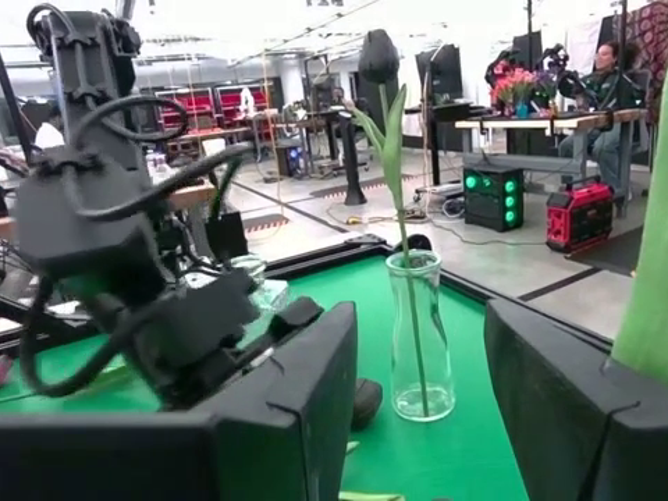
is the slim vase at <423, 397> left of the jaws Nope
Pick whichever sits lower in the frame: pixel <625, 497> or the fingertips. Pixel <625, 497>
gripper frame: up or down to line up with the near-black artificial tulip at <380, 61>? Up
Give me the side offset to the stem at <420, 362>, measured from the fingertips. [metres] Right: 0.029 m
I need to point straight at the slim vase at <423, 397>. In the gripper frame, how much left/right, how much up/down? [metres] Right: 0.032 m, down: 0.203 m
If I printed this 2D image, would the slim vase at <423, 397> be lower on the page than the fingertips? Yep
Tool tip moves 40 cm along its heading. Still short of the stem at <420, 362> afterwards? Nope
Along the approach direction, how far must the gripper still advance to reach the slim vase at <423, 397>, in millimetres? 224 mm
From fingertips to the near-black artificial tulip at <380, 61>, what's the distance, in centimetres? 32.2 cm
